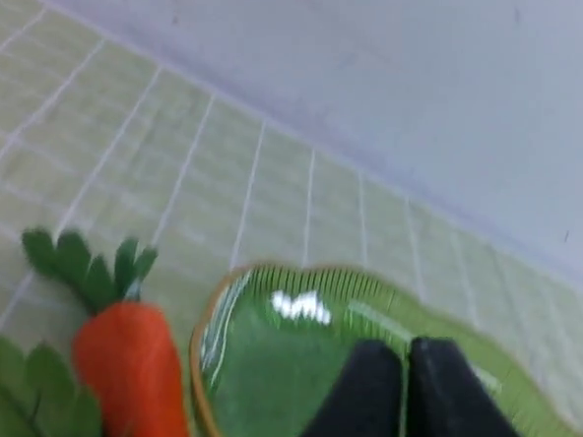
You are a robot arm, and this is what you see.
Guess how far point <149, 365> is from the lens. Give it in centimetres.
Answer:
Approximately 37.8 cm
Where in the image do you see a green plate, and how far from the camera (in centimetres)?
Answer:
<288, 375>, 47.3 cm
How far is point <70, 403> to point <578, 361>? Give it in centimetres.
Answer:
Approximately 47.4 cm
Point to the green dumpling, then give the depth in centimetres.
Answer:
I don't see any green dumpling in this image.
